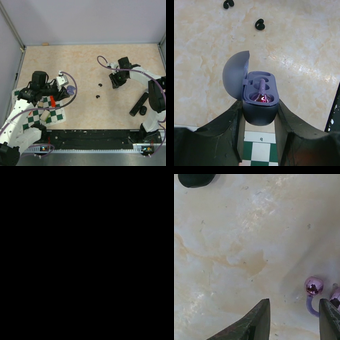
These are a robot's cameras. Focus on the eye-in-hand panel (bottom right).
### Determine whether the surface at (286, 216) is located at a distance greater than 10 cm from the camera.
yep

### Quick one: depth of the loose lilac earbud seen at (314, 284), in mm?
That's 154 mm.

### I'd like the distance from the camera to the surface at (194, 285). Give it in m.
That's 0.190 m.

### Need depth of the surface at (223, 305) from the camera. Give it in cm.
It's roughly 18.9 cm from the lens.

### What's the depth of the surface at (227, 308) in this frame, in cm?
Approximately 18.8 cm.

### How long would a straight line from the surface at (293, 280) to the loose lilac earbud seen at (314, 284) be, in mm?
My estimate is 15 mm.

